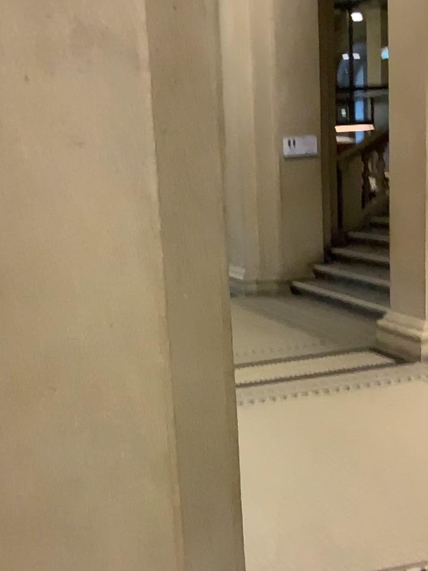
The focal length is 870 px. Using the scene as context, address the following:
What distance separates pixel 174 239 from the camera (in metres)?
1.85

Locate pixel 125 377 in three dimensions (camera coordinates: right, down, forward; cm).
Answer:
(-17, 18, 168)

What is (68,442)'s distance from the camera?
167 centimetres

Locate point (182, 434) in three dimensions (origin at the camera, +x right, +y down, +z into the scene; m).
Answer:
(-0.07, 0.32, 1.85)

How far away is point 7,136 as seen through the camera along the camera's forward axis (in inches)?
61.8

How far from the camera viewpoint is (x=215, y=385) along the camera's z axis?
6.19 feet

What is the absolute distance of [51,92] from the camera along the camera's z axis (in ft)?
5.19

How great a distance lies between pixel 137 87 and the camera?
163cm

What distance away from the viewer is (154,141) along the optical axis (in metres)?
1.77

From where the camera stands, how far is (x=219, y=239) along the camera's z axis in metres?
1.87

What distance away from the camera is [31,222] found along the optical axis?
1599mm

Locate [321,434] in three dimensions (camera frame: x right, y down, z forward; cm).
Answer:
(61, 85, 492)
